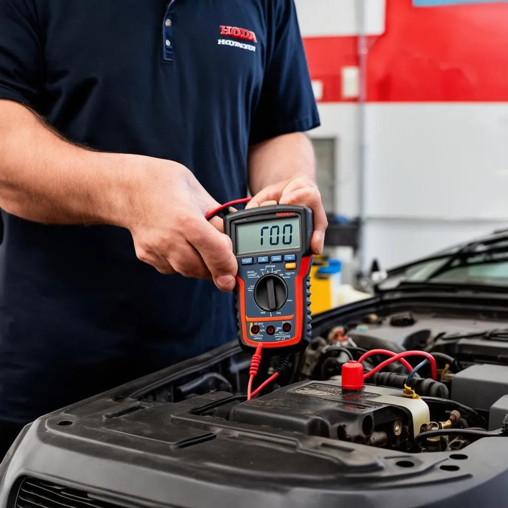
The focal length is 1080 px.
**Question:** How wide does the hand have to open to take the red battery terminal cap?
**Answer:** 0.1 ft

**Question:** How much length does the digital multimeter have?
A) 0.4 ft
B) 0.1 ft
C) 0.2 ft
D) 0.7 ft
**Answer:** D

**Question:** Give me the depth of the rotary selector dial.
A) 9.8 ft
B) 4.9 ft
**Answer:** B

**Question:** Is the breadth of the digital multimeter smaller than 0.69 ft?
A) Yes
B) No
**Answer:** A

